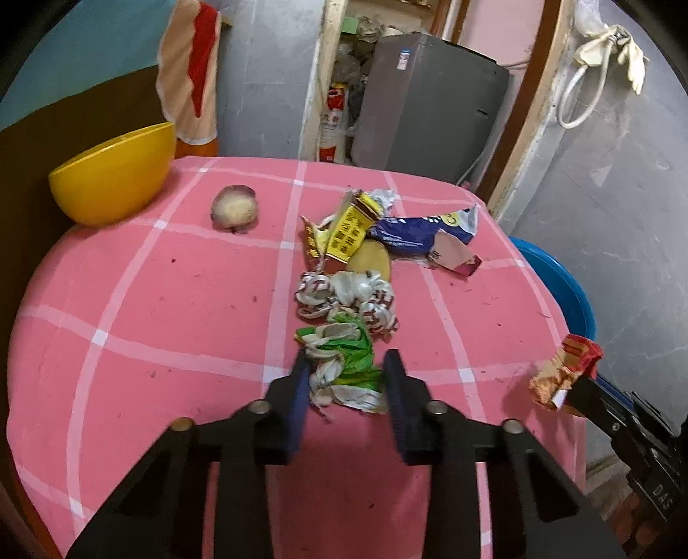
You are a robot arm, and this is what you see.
1. whats closer to the camera the surface at x=404, y=416 or the surface at x=494, y=400
A. the surface at x=494, y=400
B. the surface at x=404, y=416
B
2. closer to camera: the surface at x=318, y=131 or the surface at x=130, y=332?
A. the surface at x=130, y=332
B. the surface at x=318, y=131
A
3. what is distance of the surface at x=428, y=202 to the camera
A. 0.820 meters
B. 0.160 meters
C. 0.476 meters
D. 0.276 meters
D
4. Depth reading at the surface at x=253, y=98?
A. 1.016 meters
B. 4.584 meters
C. 2.159 meters
D. 0.479 meters
D
5. In the actual world, the surface at x=428, y=202 is how far from the surface at x=404, y=416?
A. 0.254 meters
B. 0.066 meters
C. 0.129 meters
D. 0.501 meters
A
6. Estimate the distance between the camera and the surface at x=262, y=122.
A. 0.534 meters
B. 0.291 meters
C. 0.158 meters
A
7. How long would a straight line from the surface at x=262, y=122 to the surface at x=318, y=131 be?
A. 0.152 meters
B. 0.281 meters
A
